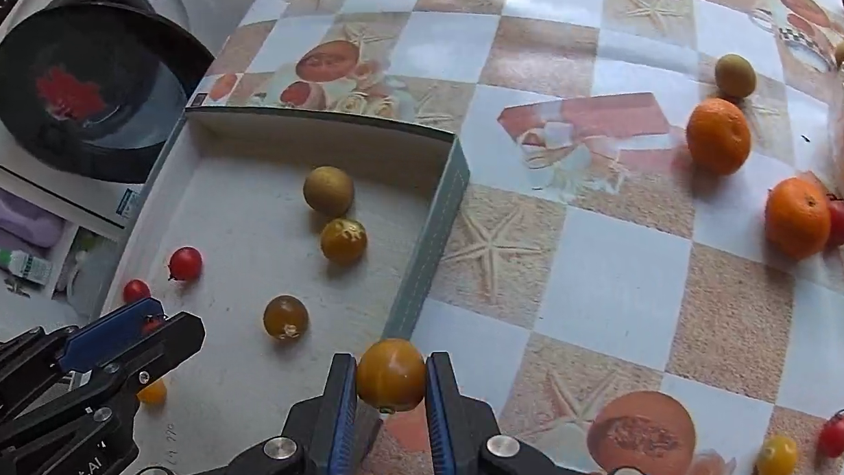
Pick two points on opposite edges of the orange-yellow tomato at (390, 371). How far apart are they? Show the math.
Physical size ≈ 2.0 cm
Endpoints: (390, 338), (390, 413)
Apparent size = 413 − 338 = 75 px
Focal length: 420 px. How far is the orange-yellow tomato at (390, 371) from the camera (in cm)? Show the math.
Distance from the camera = focal length × physical size / apparent size = 420 × 2.0 / 75 = 11.2 cm
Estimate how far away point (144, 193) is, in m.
0.263
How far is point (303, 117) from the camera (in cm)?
22.8
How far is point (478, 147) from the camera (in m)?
0.217
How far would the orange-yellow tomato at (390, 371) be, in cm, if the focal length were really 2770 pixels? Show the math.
Distance from the camera = focal length × physical size / apparent size = 2770 × 2.0 / 75 = 73.9 cm
